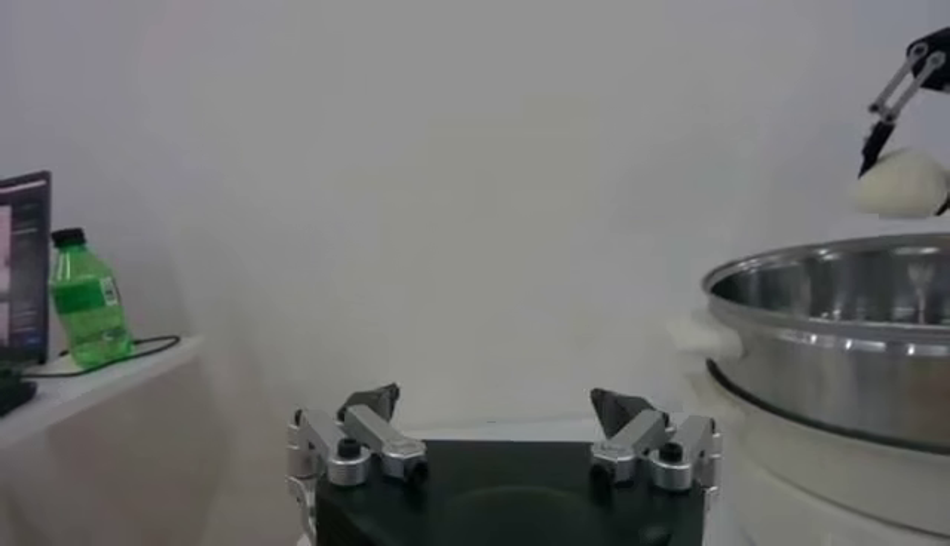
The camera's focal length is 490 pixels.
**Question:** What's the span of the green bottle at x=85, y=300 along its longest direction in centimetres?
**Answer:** about 17.0 cm

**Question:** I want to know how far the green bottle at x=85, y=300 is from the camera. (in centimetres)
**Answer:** about 58.9 cm

